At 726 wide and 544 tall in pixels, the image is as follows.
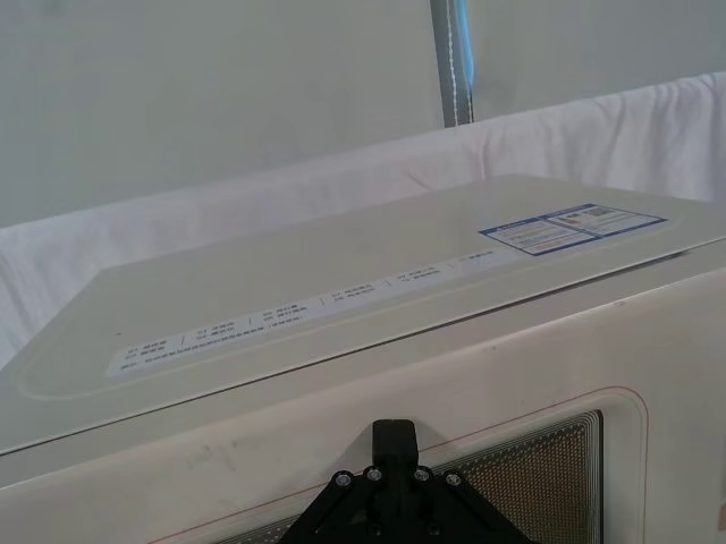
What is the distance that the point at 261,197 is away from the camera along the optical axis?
0.486m

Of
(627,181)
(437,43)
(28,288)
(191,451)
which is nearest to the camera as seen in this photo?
(191,451)

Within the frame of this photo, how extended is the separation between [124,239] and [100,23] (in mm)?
371

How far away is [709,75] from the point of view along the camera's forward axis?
2.029ft

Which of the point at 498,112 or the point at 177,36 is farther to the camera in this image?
the point at 498,112

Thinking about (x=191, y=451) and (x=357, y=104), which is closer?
(x=191, y=451)

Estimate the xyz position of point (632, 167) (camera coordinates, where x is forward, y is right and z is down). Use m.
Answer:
(0.602, 0.360, -0.143)

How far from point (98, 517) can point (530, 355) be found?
17.5 centimetres

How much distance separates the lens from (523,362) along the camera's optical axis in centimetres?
18.2

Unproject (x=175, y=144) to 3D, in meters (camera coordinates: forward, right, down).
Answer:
(0.679, -0.290, -0.196)

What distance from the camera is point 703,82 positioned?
611mm

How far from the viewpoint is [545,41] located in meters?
0.765

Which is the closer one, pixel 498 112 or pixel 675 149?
pixel 675 149

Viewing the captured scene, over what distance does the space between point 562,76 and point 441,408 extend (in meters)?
0.798

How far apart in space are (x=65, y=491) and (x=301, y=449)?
8.5 cm

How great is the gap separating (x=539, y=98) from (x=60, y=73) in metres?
0.754

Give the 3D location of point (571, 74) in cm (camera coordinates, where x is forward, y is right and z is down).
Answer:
(79.3, 36.5, -35.4)

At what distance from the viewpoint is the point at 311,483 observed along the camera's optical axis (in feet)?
0.574

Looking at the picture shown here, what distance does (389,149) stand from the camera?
0.521 meters

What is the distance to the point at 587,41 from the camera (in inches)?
30.79

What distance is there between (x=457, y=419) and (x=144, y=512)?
0.408 ft

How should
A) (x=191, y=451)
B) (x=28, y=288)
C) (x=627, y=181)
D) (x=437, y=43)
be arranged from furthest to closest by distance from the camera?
(x=437, y=43)
(x=627, y=181)
(x=28, y=288)
(x=191, y=451)

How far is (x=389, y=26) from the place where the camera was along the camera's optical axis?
0.701 metres
